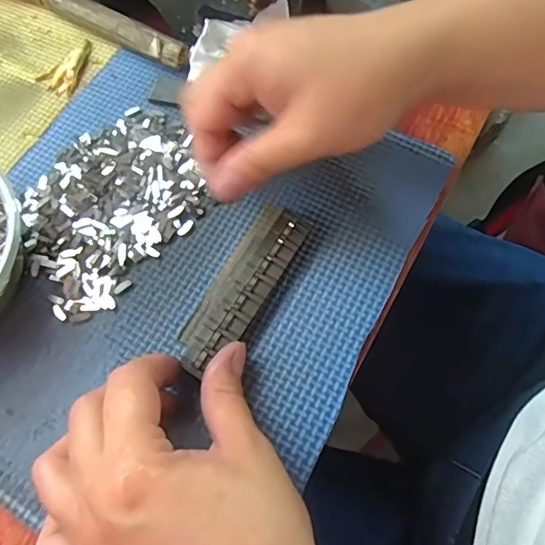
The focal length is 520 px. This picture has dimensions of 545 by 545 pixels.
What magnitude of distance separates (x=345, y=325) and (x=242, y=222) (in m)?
0.081

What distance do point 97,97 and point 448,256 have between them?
280mm

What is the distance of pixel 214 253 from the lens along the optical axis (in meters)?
0.283

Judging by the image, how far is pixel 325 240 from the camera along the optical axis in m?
0.284

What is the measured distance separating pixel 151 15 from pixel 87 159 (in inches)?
4.54

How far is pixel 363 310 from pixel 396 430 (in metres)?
0.232

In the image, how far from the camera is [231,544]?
175 millimetres

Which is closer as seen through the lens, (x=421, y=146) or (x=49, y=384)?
(x=49, y=384)

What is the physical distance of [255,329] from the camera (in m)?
0.265

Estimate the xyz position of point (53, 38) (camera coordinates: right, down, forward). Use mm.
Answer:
(-155, -166, 351)

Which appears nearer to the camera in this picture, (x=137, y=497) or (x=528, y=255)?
(x=137, y=497)

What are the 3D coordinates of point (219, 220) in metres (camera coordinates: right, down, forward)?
(-0.030, -0.029, 0.291)

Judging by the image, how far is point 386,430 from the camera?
1.562 ft

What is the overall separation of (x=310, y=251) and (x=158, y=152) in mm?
104

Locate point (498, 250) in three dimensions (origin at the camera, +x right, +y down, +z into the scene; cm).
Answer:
(18.2, -1.8, 42.4)

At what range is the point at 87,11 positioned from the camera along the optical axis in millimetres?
338

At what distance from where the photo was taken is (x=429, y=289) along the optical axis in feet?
1.306

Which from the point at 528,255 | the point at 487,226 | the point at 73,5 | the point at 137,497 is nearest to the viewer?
the point at 137,497

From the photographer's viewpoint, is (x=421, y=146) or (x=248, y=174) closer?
(x=248, y=174)

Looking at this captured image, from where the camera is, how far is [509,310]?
1.255 feet

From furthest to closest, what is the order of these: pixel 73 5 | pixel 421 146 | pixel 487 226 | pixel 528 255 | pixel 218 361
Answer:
pixel 487 226
pixel 528 255
pixel 73 5
pixel 421 146
pixel 218 361

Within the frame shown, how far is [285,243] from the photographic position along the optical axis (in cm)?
27.1

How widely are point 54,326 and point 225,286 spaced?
9.1 centimetres
